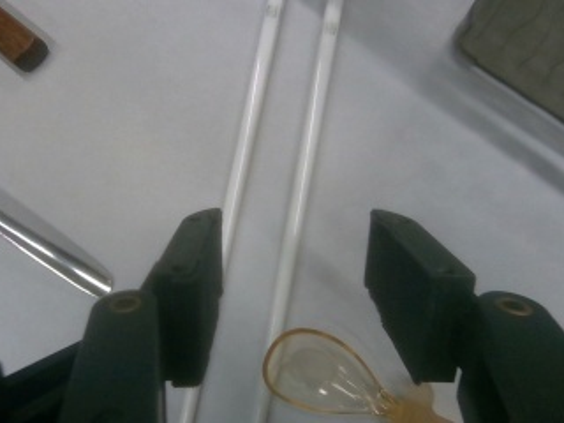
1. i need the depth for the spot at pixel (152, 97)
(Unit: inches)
6.4in.
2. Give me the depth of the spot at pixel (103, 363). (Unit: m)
0.052m.
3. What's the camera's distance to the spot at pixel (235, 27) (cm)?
16.8cm.
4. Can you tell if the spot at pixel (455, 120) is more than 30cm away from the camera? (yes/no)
No.
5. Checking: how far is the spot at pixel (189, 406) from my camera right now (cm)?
14.1cm.
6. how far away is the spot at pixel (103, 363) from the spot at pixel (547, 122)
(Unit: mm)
177mm.
